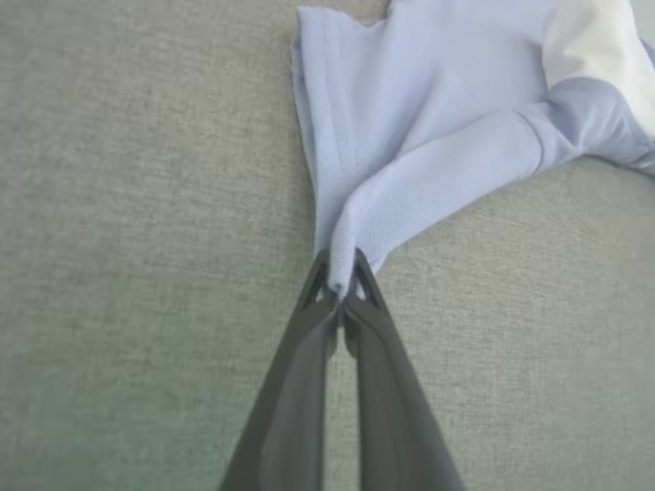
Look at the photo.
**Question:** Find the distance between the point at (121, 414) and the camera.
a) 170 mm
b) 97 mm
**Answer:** b

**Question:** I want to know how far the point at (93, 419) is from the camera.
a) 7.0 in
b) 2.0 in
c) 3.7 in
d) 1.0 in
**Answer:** c

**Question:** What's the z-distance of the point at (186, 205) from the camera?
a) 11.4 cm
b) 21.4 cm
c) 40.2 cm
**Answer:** a

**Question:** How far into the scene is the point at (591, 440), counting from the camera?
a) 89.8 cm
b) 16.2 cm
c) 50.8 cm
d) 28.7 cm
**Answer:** b

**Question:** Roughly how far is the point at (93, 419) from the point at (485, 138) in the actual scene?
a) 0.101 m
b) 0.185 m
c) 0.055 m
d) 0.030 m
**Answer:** b

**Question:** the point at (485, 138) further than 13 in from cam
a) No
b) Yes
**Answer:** a

